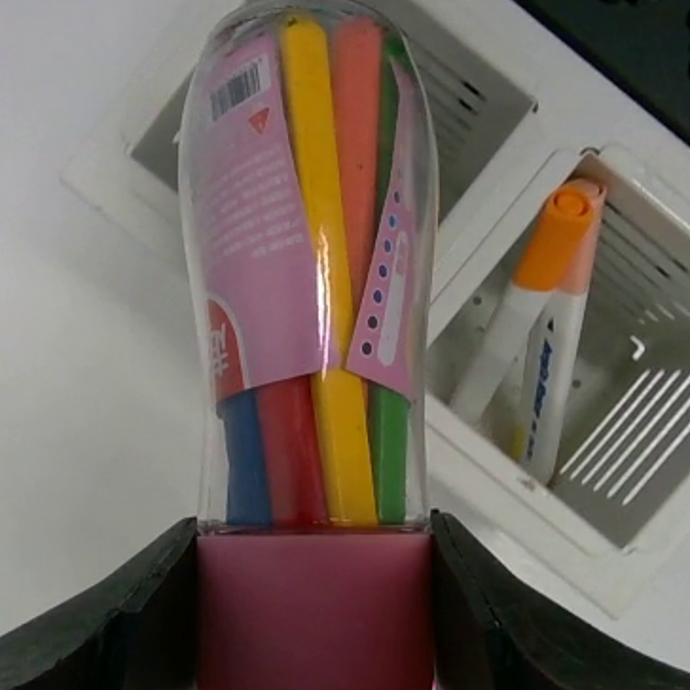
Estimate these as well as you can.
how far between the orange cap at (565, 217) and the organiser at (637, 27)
Roughly 52 millimetres

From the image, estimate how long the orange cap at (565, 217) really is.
Roughly 31 millimetres

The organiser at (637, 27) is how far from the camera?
Roughly 188 millimetres

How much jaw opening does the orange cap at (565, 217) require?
Roughly 13 millimetres

